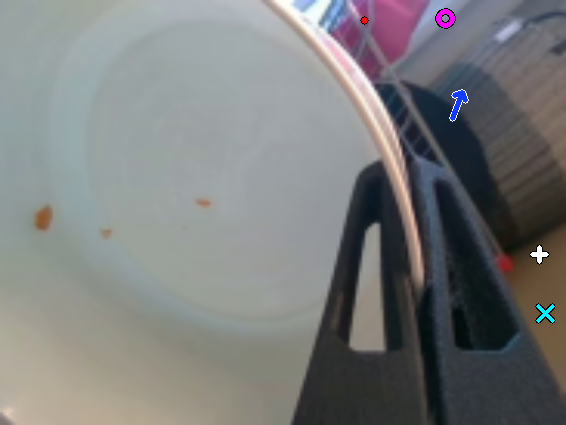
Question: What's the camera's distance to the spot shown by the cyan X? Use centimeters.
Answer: about 87.9 centimetres

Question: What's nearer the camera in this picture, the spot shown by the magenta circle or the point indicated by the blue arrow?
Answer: the point indicated by the blue arrow

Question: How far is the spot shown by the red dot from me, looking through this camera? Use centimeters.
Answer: about 84.0 centimetres

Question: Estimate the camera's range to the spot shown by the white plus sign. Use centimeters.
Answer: about 96.0 centimetres

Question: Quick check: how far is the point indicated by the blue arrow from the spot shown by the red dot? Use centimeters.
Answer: about 25.1 centimetres

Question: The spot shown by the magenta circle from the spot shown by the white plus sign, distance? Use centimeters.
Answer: about 52.6 centimetres

